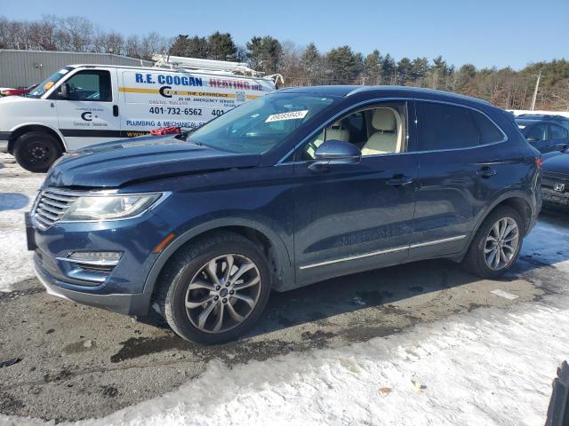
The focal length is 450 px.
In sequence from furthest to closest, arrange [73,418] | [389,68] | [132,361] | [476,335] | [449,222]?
[389,68], [449,222], [476,335], [132,361], [73,418]

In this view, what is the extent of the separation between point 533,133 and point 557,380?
10285 millimetres

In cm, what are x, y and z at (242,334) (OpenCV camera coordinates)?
(-31, 89, 329)

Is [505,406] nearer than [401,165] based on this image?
Yes

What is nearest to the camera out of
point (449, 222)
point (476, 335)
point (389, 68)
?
point (476, 335)

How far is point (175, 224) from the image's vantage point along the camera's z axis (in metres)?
2.81

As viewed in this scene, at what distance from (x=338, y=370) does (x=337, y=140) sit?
162 centimetres

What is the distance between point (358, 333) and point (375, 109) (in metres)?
1.89

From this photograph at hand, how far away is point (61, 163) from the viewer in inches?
130

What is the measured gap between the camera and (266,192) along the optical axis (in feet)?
10.2

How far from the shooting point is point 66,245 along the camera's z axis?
278 centimetres

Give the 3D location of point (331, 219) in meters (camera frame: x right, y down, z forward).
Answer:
(0.36, 0.05, 3.42)

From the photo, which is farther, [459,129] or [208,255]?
[459,129]

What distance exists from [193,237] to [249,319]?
77 cm

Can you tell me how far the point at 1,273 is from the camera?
4078 millimetres

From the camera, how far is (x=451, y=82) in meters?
52.0

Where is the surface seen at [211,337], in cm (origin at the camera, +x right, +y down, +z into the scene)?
(-51, 87, 311)

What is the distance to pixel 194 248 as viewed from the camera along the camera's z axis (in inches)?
116

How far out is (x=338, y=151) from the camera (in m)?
3.22

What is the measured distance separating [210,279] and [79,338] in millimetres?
1028

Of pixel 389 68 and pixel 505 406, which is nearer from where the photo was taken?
pixel 505 406

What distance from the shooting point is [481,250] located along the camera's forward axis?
4.54 m

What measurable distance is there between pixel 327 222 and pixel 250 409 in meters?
1.46
